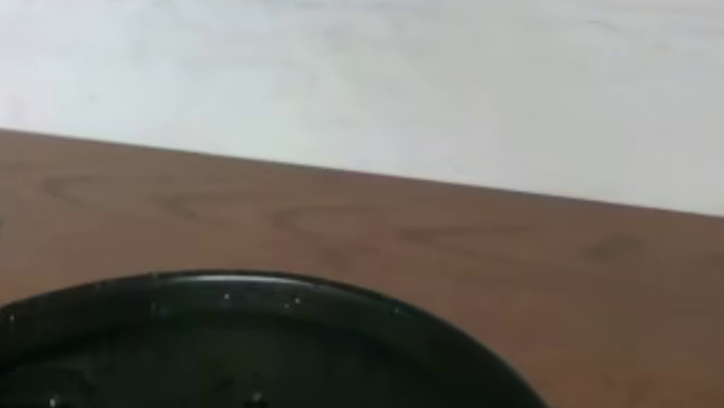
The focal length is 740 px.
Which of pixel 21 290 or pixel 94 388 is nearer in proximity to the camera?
pixel 94 388

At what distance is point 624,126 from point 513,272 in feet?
0.570

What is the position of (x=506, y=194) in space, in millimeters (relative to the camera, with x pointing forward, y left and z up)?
(617, -122, 7)

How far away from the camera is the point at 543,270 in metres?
0.503

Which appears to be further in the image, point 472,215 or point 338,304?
point 472,215

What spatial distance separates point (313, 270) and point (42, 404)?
0.624 feet

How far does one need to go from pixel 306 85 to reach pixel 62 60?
0.231 m

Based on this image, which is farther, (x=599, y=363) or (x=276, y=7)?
(x=276, y=7)

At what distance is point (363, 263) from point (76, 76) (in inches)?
14.03

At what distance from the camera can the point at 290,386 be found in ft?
1.254

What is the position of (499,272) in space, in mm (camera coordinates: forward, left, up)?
(499, -95, -47)

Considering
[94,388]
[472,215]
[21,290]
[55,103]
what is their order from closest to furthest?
1. [94,388]
2. [21,290]
3. [472,215]
4. [55,103]

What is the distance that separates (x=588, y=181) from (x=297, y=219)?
9.53 inches

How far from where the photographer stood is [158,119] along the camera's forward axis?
69.1cm

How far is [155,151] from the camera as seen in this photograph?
70.1cm

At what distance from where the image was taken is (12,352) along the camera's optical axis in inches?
15.88

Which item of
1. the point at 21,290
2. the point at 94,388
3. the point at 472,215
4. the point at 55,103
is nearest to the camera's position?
the point at 94,388

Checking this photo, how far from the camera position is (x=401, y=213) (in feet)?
1.909

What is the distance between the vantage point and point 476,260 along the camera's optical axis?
0.512m

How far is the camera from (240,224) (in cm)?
56.2

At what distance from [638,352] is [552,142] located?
232mm

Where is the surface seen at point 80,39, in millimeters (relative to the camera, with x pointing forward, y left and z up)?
(682, 246, 143)

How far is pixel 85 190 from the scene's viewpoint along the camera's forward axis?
2.027 ft
